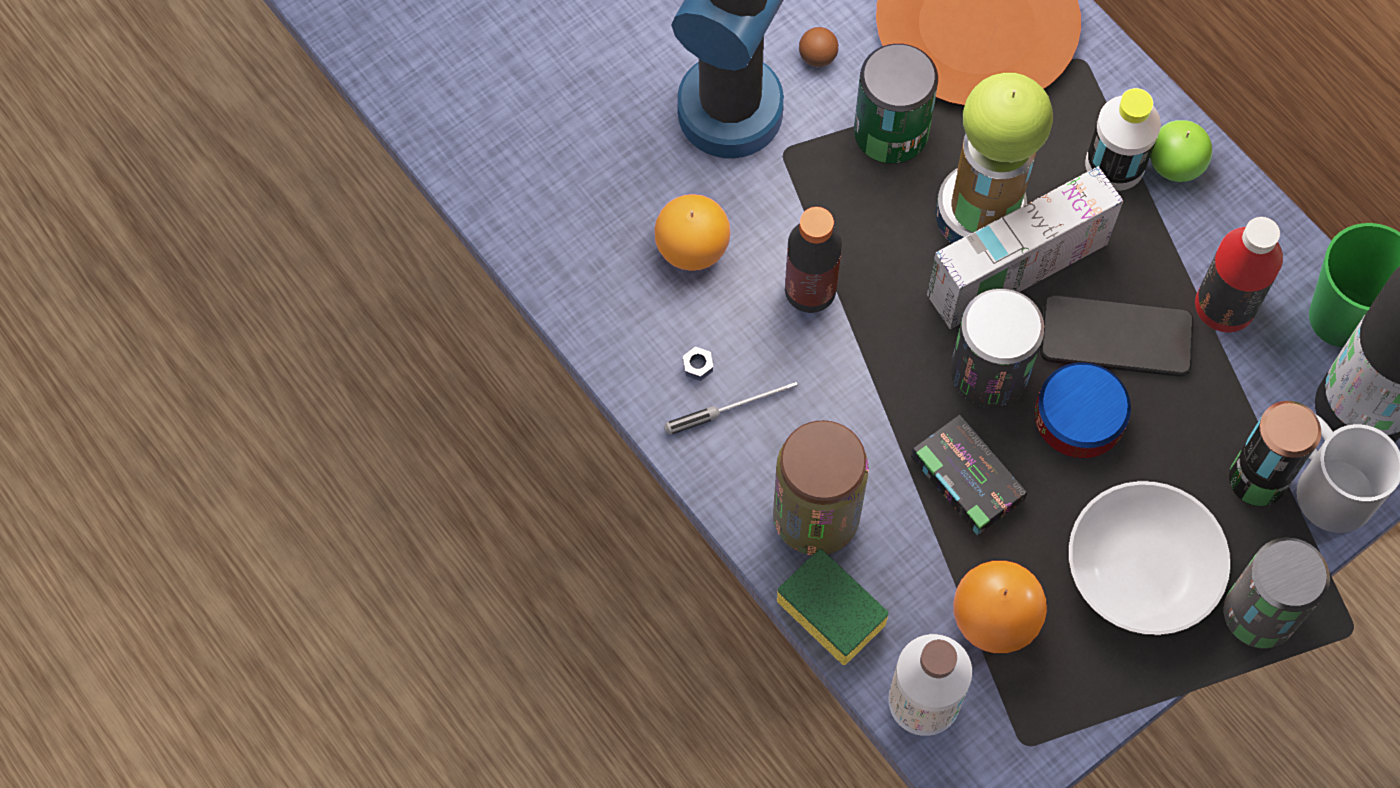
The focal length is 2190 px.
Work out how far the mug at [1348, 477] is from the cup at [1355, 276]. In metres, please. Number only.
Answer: 0.20
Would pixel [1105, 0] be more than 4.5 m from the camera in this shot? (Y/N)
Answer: N
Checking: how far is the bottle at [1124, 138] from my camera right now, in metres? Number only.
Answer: 2.06
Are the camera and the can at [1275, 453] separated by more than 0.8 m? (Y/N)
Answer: Y
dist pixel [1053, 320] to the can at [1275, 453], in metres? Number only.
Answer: 0.27
